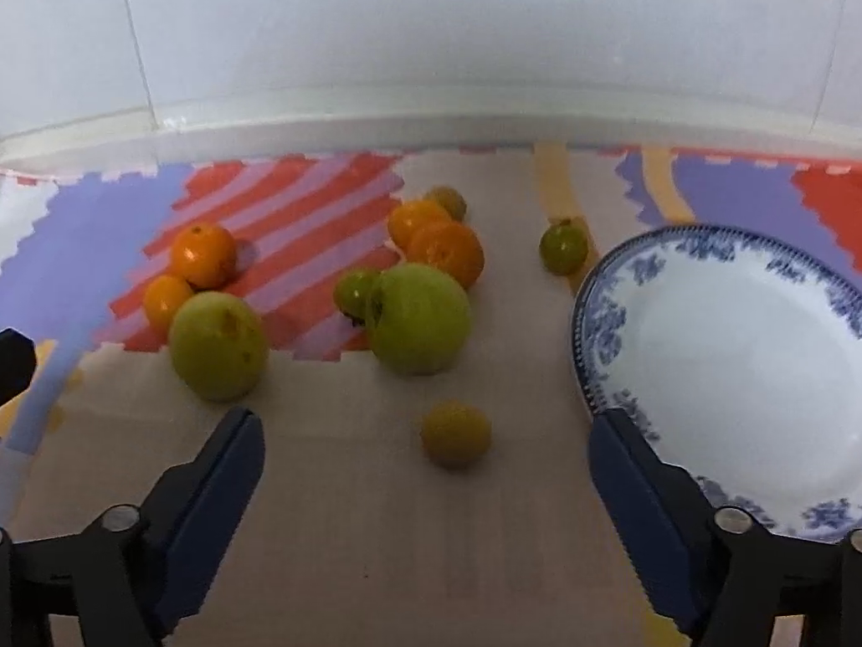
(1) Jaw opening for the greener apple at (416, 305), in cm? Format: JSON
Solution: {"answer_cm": 4.7}
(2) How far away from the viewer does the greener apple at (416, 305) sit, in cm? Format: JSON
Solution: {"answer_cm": 21.7}
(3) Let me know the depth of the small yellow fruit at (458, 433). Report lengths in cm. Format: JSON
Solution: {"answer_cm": 19.5}
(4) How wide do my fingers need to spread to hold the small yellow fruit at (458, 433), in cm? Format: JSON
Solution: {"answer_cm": 2.8}
